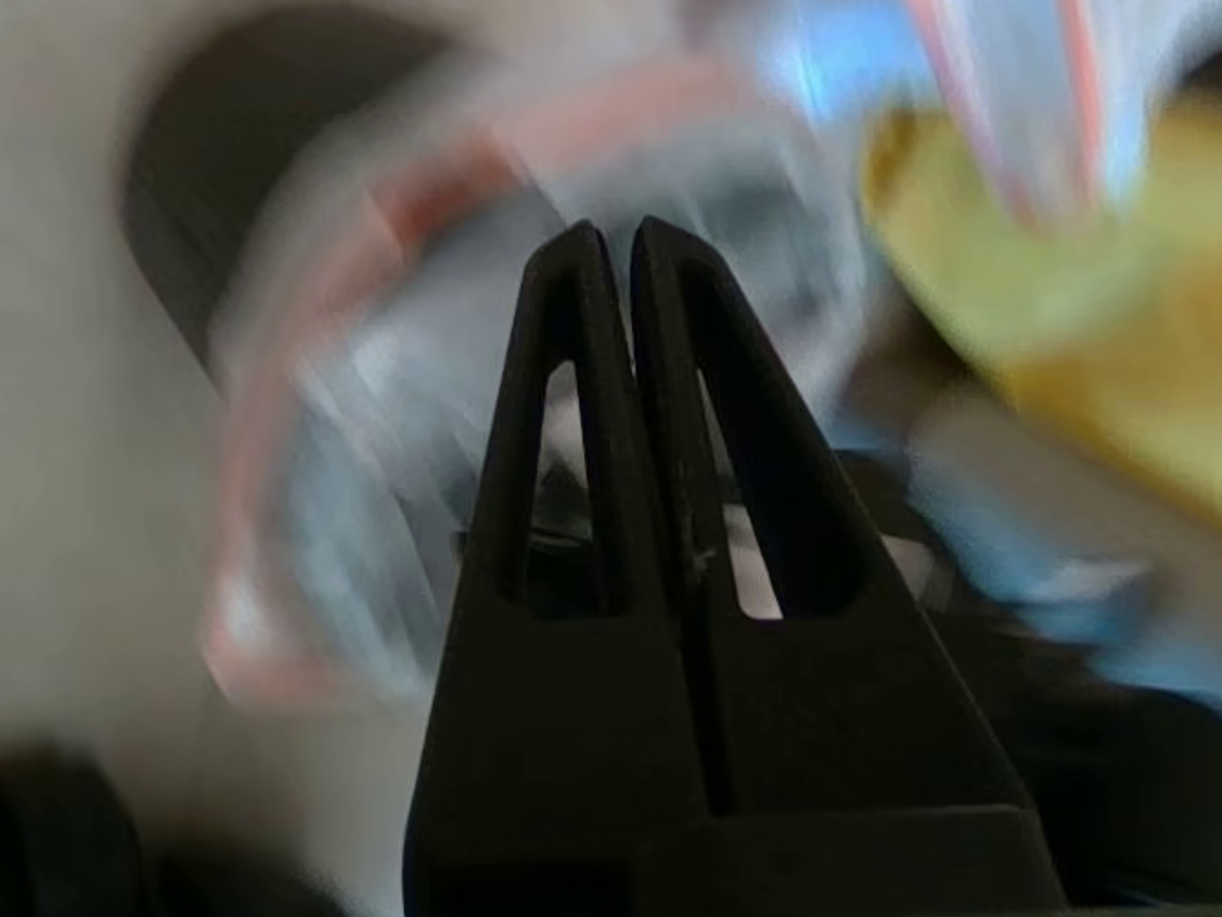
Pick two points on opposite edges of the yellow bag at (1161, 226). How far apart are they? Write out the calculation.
True size ≈ 25.4 cm
Endpoints: (1067, 437), (1219, 97)
Size in pixels = √((1219 − 1067)² + (437 − 97)²) = 372 px
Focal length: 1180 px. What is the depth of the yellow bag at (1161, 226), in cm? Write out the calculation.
Depth = focal length × true size ÷ size in pixels = 1180 × 25.4 ÷ 372 = 80.6 cm
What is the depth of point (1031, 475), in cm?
85.5
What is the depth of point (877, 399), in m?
0.954
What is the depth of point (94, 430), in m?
0.631
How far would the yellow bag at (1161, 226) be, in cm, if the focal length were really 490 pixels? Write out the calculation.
Depth = focal length × true size ÷ size in pixels = 490 × 25.4 ÷ 372 = 33.5 cm
